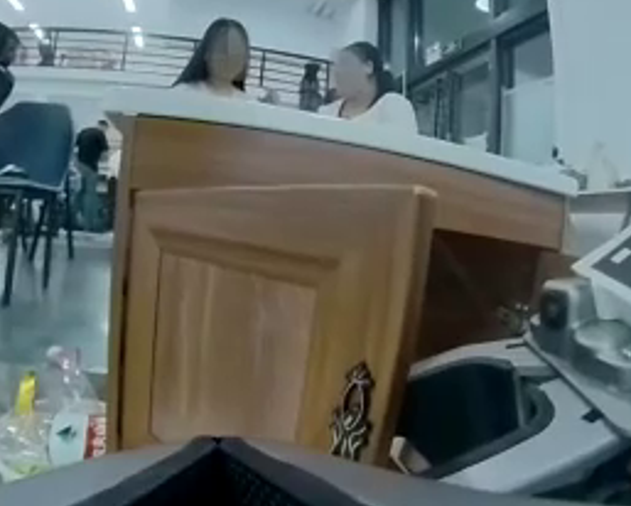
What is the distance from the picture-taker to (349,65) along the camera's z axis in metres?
1.388

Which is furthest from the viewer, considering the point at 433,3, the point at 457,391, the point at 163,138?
the point at 433,3

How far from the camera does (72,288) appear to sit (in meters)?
1.315

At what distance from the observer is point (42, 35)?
455.0cm

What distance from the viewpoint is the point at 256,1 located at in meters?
5.767

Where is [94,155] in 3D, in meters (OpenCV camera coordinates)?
(-2.860, -1.327, 4.215)

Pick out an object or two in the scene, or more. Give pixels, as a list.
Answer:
- door (276, 305)

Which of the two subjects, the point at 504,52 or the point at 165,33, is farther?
the point at 165,33

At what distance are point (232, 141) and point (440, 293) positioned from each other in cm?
54.1

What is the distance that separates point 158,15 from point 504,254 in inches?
267.86

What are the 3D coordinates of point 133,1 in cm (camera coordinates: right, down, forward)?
(-282.7, -435.3, 503.2)

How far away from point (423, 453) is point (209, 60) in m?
1.474

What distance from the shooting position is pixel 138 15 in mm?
5150

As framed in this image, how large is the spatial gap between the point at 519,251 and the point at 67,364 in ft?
2.779

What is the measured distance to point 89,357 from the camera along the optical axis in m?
0.750

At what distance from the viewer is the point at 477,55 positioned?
3867 millimetres

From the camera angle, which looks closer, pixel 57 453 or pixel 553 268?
pixel 57 453

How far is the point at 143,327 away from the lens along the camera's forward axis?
0.308 meters
